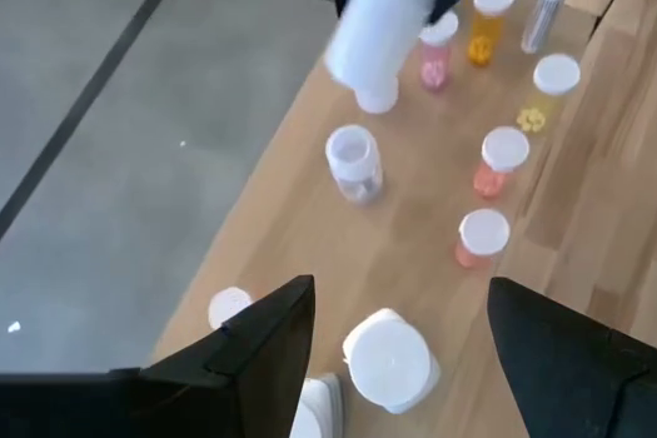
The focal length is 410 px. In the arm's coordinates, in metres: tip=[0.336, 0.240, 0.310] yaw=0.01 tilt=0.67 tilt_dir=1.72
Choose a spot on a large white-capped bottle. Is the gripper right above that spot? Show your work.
Large white-capped bottle: at (389, 364)
Spot straight below the gripper: (416, 323)
Offset right in the picture ≈ -0.013 m
Offset up in the picture ≈ -0.019 m
Picture right, in the arm's axes = (cos(yaw), sin(yaw)) = (cos(0.01), sin(0.01)) = (1.000, 0.010)
Picture up, in the arm's axes = (-sin(yaw), cos(yaw)) = (-0.010, 1.000)
Move = offset right × picture right + offset up × picture up = -0.013 × (1.000, 0.010) + (-0.019) × (-0.010, 1.000) = (-0.013, -0.019) m
Goal = tip + move = (0.336, 0.240) + (-0.013, -0.019) = (0.323, 0.221) m
Distance to move = √((-0.013)² + (-0.019)²) = 0.023 m
Lined up (within 0.02 m)? 0.023 ≥ 0.02, so no
